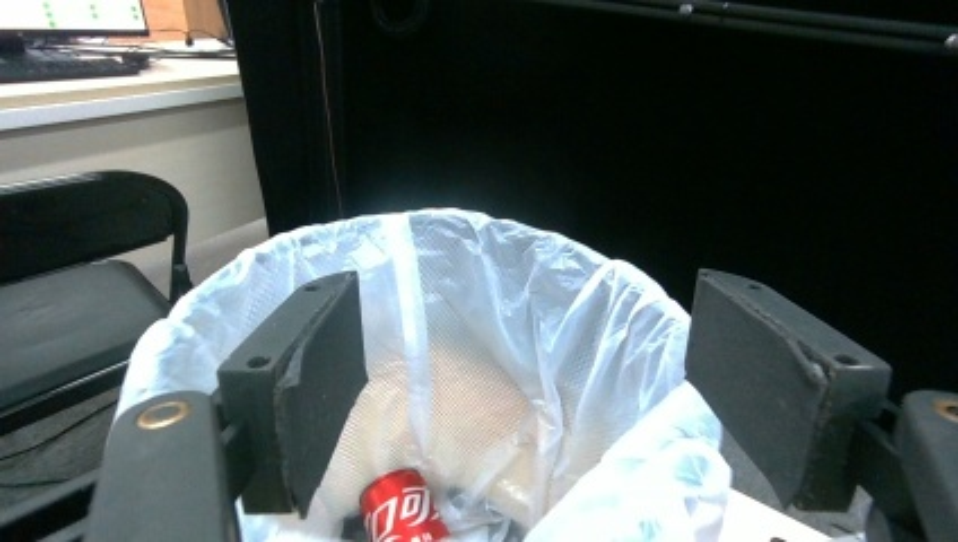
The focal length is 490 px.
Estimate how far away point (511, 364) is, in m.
0.338
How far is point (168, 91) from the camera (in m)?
1.307
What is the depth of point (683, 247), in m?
1.091
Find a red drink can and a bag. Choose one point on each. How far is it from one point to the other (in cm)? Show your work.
Red drink can: pixel (403, 509), depth ~ 36.2 cm
Bag: pixel (498, 294), depth ~ 31.9 cm
Gap across the image ~ 17.5 cm
Depth gap = 36.2 - 31.9 = 4.3 cm
Distance = sqrt(gap across the image**2 + depth gap**2) = sqrt(17.5**2 + 4.3**2) = 18.0 cm
